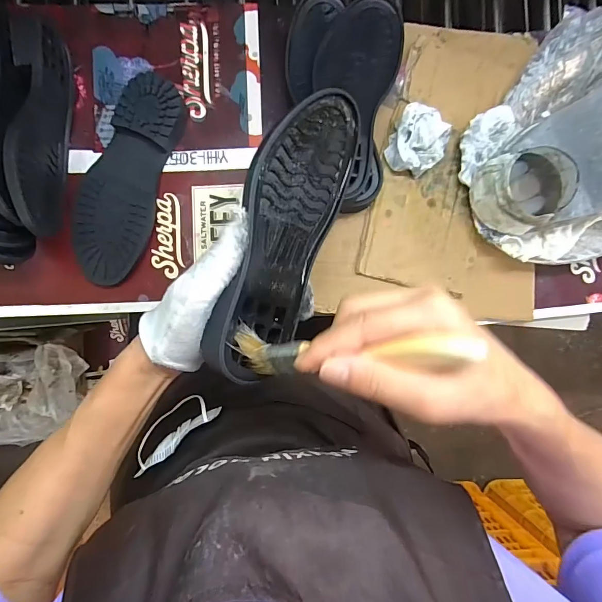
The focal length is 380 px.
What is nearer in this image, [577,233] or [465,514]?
[465,514]

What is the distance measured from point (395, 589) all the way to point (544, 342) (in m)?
1.35

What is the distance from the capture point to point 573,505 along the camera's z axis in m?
0.28

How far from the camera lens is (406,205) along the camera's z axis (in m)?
0.40

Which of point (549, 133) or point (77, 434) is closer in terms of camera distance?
point (77, 434)

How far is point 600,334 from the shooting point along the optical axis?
1.33 m

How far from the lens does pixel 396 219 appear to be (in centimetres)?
39.9

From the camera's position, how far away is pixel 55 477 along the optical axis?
0.857 feet

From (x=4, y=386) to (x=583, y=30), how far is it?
128.1 centimetres

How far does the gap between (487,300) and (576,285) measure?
11.7cm

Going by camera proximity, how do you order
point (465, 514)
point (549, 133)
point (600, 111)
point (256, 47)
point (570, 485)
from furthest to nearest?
point (256, 47), point (549, 133), point (600, 111), point (570, 485), point (465, 514)

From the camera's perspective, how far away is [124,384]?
26.6 cm

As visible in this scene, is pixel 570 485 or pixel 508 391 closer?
pixel 508 391

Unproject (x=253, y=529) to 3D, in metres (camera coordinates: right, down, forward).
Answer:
(-0.022, 0.105, 0.175)

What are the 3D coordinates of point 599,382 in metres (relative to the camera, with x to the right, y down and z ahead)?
(0.996, 0.272, 1.267)

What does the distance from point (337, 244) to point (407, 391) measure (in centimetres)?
23.7

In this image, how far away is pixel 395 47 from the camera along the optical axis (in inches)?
15.18

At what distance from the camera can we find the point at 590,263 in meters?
0.43

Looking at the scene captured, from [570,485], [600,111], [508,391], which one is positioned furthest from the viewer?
[600,111]

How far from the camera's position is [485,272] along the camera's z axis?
0.41 metres

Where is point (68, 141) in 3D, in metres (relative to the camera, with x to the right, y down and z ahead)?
(-0.244, -0.167, 0.399)

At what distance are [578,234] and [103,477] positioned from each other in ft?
1.63

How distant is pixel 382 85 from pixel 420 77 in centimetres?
6.0
